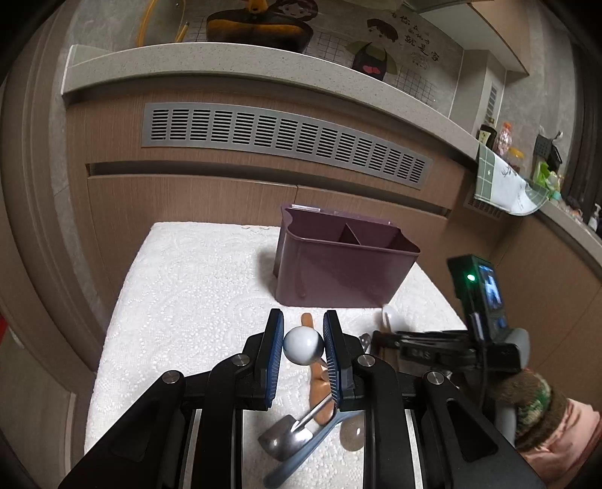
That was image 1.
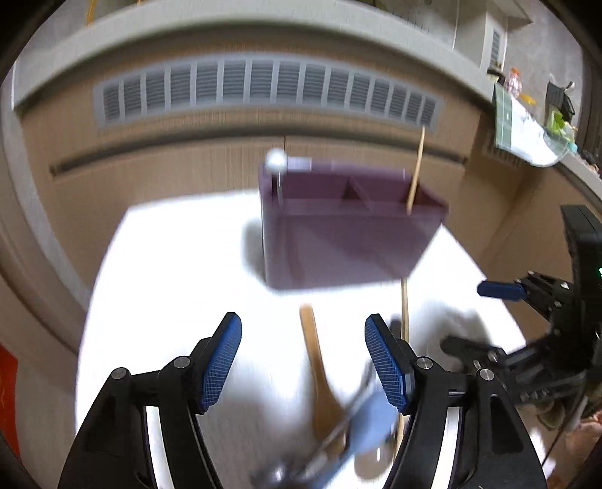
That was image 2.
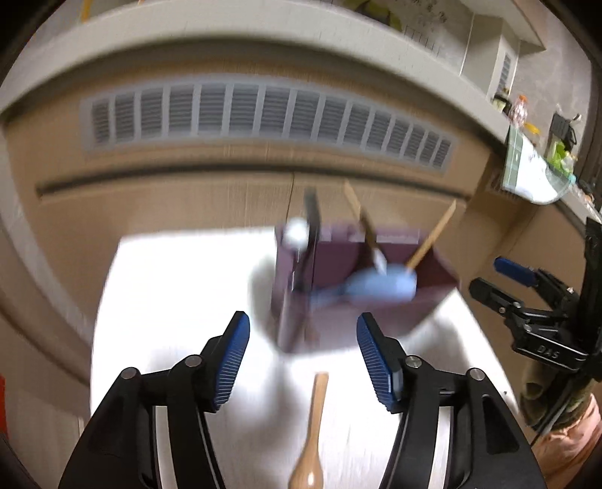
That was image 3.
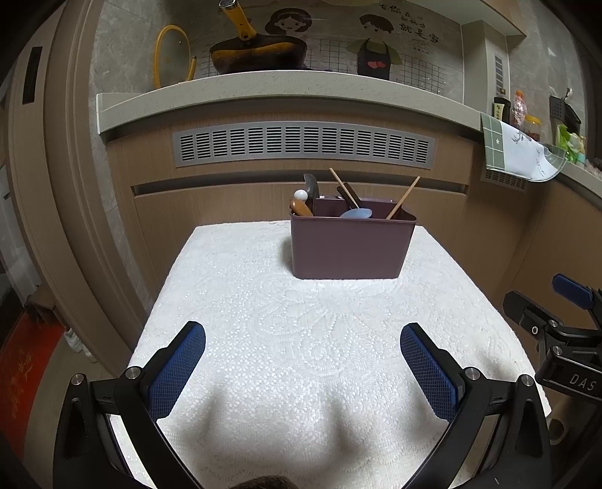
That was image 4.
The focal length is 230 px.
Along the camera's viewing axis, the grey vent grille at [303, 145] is 437 millimetres out.
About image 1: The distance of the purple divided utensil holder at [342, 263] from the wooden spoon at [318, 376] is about 131 millimetres.
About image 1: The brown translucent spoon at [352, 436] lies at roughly 168 millimetres from the camera.
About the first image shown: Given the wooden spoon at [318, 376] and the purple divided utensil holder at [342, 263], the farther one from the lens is the purple divided utensil holder.
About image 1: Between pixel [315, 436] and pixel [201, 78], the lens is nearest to pixel [315, 436].
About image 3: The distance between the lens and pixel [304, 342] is 190 millimetres.
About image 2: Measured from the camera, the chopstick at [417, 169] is 255 millimetres away.
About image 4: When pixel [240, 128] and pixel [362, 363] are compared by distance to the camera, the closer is pixel [362, 363].
